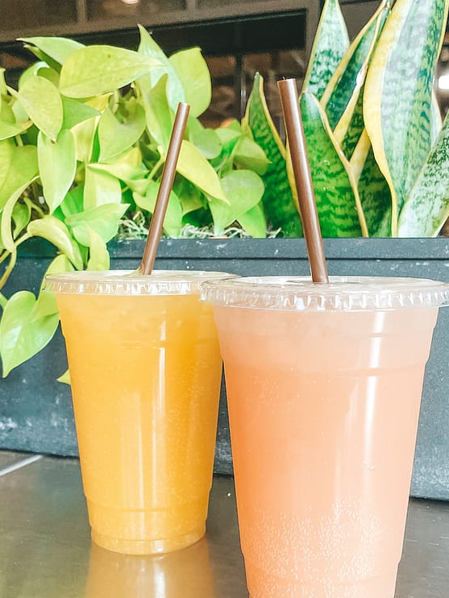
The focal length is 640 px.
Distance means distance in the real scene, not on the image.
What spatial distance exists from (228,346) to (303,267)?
20 cm

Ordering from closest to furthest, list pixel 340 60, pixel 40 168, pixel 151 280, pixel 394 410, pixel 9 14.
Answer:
pixel 394 410
pixel 151 280
pixel 40 168
pixel 340 60
pixel 9 14

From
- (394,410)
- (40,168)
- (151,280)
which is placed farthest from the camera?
(40,168)

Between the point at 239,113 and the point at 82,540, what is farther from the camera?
the point at 239,113

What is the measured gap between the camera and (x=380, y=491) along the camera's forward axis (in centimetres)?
36

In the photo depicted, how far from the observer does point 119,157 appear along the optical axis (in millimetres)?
608

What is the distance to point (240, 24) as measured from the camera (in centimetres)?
211

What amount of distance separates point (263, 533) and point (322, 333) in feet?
0.43

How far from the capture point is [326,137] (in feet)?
1.78

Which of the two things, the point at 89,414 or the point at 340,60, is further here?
the point at 340,60

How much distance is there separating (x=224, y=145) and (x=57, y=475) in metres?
0.37

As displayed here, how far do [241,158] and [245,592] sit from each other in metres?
0.41

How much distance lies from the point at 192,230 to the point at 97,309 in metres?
0.23

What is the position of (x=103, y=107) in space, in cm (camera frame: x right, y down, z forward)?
(-12, -19, 62)

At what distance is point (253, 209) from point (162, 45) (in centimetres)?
189

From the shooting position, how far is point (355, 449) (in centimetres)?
35

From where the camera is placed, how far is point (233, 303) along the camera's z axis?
0.35m

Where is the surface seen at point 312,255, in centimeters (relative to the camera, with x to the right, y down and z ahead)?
(5, -3, 37)

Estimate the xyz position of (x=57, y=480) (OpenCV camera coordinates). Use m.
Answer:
(-0.16, 0.17, 0.61)

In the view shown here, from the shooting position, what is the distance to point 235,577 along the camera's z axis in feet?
1.43

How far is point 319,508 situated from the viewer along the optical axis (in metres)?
0.35

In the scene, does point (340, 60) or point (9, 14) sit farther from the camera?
point (9, 14)

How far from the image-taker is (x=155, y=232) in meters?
0.47
